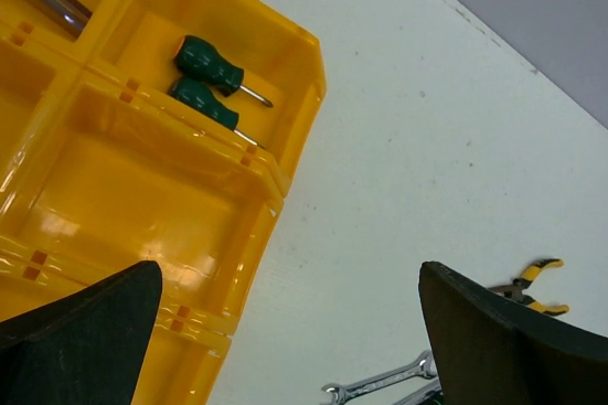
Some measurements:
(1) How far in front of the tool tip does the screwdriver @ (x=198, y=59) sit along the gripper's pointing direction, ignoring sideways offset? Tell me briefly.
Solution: The screwdriver @ (x=198, y=59): 9.3 inches.
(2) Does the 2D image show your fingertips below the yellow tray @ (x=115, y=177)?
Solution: Yes.
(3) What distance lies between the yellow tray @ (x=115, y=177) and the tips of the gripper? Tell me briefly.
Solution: 9.4 inches, roughly.
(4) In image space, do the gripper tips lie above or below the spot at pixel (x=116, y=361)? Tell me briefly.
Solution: The gripper tips appear above the spot at pixel (x=116, y=361) in the 2D image.
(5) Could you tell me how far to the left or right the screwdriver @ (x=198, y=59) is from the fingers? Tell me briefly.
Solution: That's 3.1 inches to the left.
